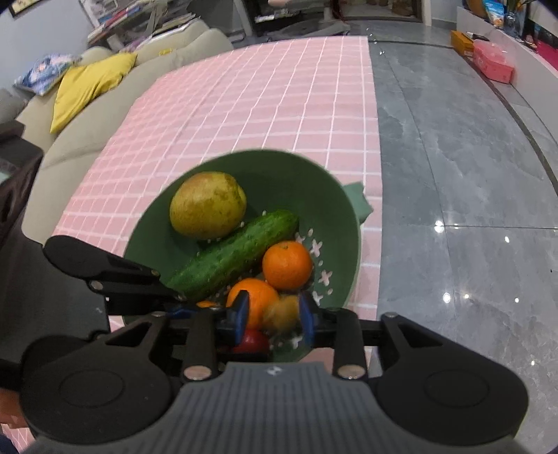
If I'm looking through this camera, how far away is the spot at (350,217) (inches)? 6.9 inches
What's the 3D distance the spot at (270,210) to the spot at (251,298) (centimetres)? 9.6 centimetres
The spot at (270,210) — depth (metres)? 0.262 metres
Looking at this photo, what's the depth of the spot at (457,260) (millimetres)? 585 millimetres
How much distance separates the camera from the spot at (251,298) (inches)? 8.0 inches
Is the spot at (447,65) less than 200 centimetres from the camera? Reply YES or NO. YES
